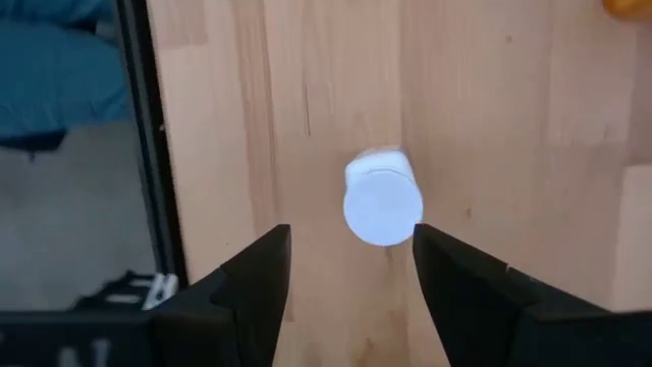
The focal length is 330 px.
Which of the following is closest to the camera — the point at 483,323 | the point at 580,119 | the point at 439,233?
the point at 483,323

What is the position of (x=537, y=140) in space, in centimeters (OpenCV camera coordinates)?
(14.2, -3.0, 22.1)

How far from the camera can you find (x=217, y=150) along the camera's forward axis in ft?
0.87

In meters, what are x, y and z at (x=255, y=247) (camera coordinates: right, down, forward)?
(-0.017, 0.016, 0.084)

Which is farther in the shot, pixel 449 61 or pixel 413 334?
pixel 413 334

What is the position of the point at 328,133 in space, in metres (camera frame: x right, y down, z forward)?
(0.003, -0.038, 0.245)

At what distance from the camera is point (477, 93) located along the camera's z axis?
22.2cm

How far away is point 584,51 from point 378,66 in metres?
0.13

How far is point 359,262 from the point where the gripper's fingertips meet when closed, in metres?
0.16

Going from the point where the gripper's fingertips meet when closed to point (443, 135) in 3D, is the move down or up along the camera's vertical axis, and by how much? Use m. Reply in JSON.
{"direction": "up", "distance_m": 0.053}

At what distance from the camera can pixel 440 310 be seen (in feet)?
0.29

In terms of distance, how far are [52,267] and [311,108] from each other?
1476mm

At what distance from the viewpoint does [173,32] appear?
9.93 inches

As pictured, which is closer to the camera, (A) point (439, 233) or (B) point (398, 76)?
(A) point (439, 233)

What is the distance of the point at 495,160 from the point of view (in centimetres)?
22.8

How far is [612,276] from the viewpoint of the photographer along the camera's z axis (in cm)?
22.8

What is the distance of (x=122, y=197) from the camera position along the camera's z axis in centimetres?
112.4

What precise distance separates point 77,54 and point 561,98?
2.647 feet

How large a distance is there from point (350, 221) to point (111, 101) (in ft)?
2.27

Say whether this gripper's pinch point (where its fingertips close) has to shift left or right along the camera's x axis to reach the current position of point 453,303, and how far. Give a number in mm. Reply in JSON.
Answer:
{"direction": "right", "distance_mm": 22}

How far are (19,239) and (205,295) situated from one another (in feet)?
5.40

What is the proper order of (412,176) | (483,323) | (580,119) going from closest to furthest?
(483,323) < (412,176) < (580,119)

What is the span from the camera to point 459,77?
222 millimetres

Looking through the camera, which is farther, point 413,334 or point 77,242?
point 77,242

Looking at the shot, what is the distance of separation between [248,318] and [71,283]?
1.55m

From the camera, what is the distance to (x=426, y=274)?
97 mm

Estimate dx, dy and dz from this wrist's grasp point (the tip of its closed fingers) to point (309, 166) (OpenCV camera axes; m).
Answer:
(-0.022, -0.033, 0.144)
